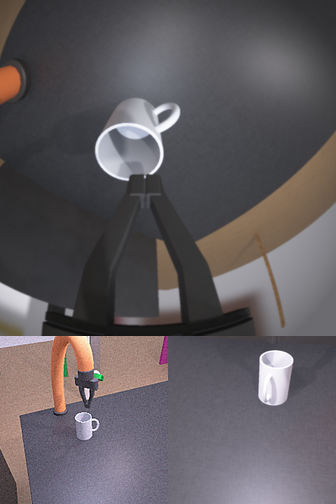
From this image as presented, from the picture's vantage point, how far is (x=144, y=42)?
191 millimetres

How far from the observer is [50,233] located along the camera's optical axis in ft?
1.38

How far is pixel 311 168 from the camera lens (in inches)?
54.29

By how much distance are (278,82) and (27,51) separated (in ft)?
1.58

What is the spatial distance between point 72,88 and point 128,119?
0.15m

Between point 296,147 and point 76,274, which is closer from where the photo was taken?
point 296,147

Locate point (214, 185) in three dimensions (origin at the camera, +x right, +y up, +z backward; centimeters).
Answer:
(11.9, -4.5, -39.8)

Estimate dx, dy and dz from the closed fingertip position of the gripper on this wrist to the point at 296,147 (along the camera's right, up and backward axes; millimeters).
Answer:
(382, 67, -217)

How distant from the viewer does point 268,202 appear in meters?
1.63

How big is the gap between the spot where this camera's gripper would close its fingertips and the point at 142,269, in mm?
651

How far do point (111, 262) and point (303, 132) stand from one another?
0.49 meters

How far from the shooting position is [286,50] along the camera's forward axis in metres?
0.20

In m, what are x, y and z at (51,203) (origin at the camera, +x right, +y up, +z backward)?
(-0.446, -0.142, -0.492)

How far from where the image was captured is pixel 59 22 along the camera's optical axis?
137mm

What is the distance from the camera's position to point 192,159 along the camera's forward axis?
340 millimetres

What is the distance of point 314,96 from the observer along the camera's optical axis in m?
0.26

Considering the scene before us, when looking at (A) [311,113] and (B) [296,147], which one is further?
(B) [296,147]

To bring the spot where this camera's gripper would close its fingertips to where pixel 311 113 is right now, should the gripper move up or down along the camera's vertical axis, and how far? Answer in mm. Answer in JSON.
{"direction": "up", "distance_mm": 151}

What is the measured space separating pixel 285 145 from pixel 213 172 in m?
0.22

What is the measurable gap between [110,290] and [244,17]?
372mm

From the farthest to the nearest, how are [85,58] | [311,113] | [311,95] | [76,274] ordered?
[76,274] > [311,113] > [311,95] > [85,58]

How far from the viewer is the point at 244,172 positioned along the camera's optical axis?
381mm

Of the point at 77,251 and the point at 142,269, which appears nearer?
the point at 77,251

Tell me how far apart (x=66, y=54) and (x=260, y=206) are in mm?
2049

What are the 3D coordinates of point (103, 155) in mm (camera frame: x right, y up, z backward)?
(-83, 17, -197)

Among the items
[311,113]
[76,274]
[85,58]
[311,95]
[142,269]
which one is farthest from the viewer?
[142,269]

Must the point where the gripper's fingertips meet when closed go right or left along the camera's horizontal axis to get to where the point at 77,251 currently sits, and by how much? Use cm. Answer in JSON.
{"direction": "left", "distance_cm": 29.9}
